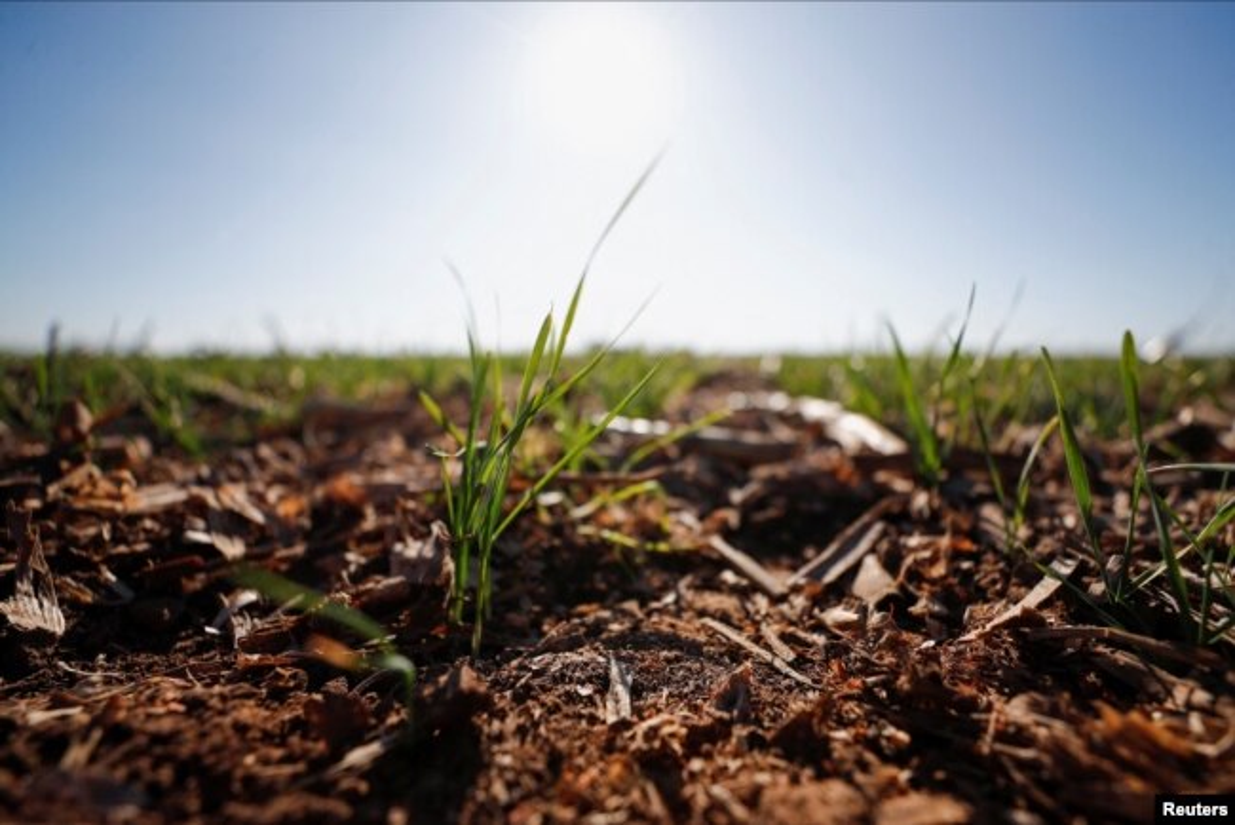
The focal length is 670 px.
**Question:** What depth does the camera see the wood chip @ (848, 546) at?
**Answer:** That's 0.258 m.

